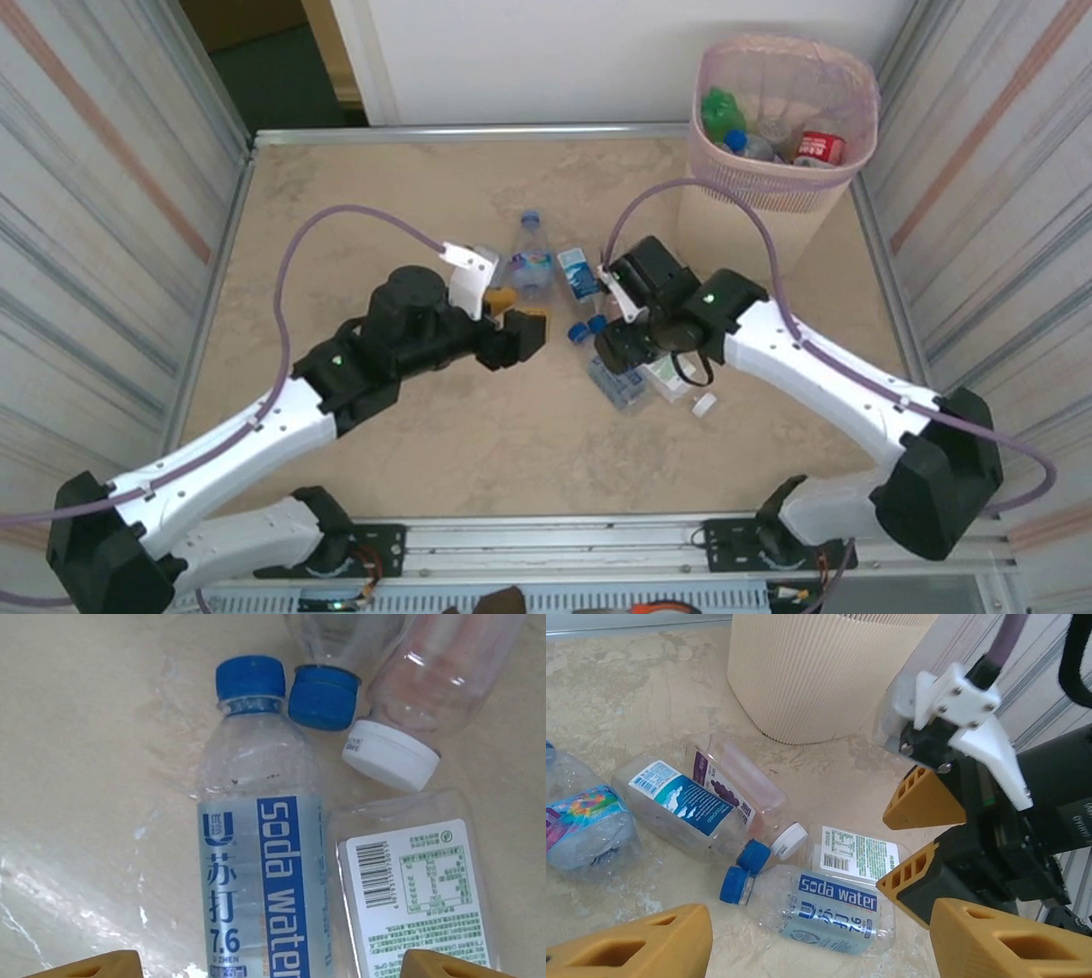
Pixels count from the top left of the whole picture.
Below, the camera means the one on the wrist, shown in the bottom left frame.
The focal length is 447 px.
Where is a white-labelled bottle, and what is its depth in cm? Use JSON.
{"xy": [418, 926], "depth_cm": 19.2}
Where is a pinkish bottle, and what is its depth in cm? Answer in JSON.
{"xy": [453, 643], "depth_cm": 17.2}
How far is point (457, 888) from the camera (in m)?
0.19
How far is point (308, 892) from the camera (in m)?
0.18
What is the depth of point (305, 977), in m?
0.18
